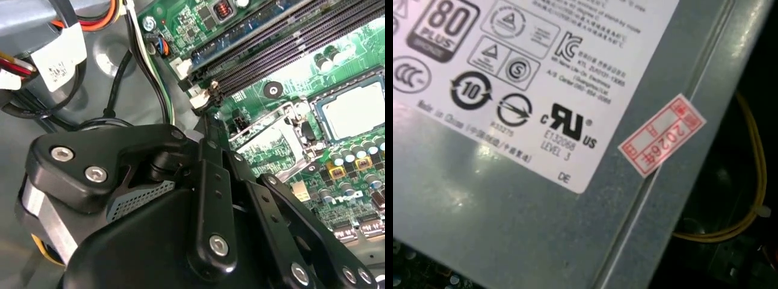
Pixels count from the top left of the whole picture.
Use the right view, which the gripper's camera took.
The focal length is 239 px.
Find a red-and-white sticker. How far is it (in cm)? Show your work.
Location: (662, 135)
Endpoints: (630, 163), (693, 108)
Size in pixels = √((693 − 630)² + (163 − 108)²) = 84 px
Physical size ≈ 1.5 cm
Depth = focal length × physical size ÷ size in pixels = 239 × 1.5 ÷ 84 = 4.3 cm
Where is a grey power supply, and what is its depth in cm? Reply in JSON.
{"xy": [513, 222], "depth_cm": 3.8}
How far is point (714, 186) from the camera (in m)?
0.196
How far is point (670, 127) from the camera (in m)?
0.041
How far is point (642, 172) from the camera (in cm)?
4.0
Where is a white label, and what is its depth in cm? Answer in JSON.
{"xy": [549, 78], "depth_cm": 4.2}
